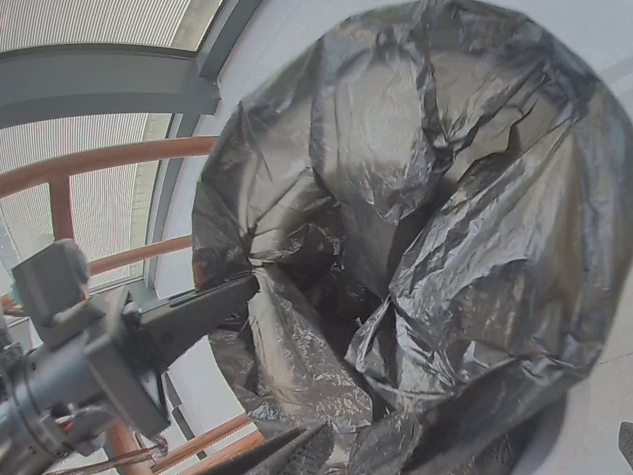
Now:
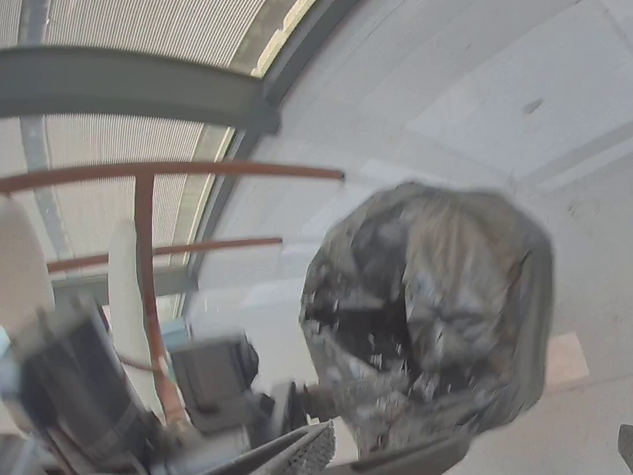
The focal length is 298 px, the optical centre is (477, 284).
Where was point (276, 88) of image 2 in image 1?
[211, 61]
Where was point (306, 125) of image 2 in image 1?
[247, 96]
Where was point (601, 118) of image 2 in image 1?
[622, 47]
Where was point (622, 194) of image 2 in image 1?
out of view
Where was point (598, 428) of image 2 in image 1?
out of view
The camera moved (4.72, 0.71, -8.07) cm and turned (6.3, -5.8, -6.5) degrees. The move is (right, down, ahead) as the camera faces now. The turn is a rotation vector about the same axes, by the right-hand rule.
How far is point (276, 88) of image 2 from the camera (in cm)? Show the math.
Match in image 1: (211, 61)
Lens distortion: too large to triangulate
Depth: about 65.3 cm
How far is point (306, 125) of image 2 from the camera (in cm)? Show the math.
Match in image 1: (247, 96)
Lens distortion: too large to triangulate
Depth: about 64.9 cm
